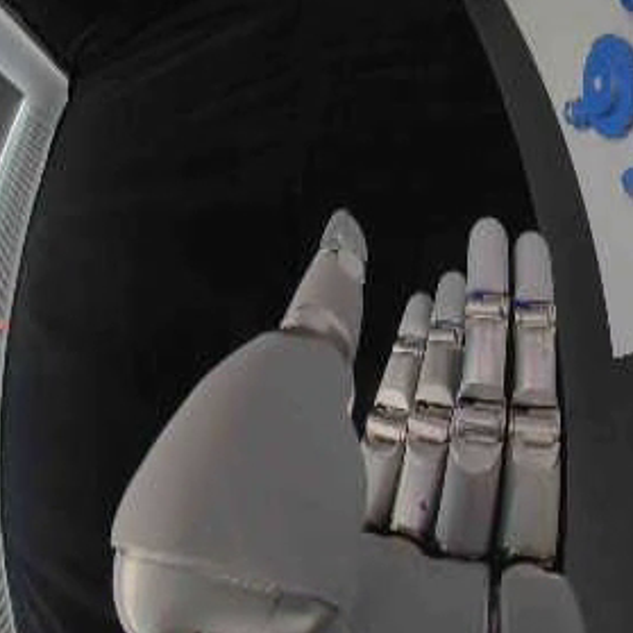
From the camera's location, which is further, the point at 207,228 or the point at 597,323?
the point at 207,228

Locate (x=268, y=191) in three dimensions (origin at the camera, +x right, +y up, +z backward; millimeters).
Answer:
(-127, 267, -814)

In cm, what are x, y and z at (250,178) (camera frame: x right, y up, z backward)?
(-18.4, 31.2, -84.6)

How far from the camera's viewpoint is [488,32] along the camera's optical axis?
1.025 feet

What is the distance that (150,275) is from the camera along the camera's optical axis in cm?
86.5

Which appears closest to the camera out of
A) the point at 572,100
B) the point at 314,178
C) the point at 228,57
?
the point at 572,100

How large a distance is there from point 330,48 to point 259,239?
0.554 metres

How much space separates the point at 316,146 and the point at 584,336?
704 mm

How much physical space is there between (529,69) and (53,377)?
1.379 m

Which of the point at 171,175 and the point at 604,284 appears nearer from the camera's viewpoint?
the point at 604,284

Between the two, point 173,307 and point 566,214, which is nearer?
point 566,214

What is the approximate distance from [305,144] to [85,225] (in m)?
0.910

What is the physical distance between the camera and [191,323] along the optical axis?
782 mm

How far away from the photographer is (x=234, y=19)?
1.131 metres

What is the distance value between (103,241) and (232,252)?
577 mm

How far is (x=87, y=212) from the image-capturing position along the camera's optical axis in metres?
1.047

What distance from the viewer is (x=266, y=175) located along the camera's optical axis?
830 mm

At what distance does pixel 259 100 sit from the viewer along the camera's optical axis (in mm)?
921

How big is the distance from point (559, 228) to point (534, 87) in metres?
0.126

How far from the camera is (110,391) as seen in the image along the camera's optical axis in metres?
0.804

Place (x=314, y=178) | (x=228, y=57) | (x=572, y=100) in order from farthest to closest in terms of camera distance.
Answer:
(x=228, y=57) → (x=314, y=178) → (x=572, y=100)

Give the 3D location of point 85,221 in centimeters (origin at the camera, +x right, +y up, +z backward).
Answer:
(-91.4, 32.3, -103.7)

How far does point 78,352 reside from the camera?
2.870ft
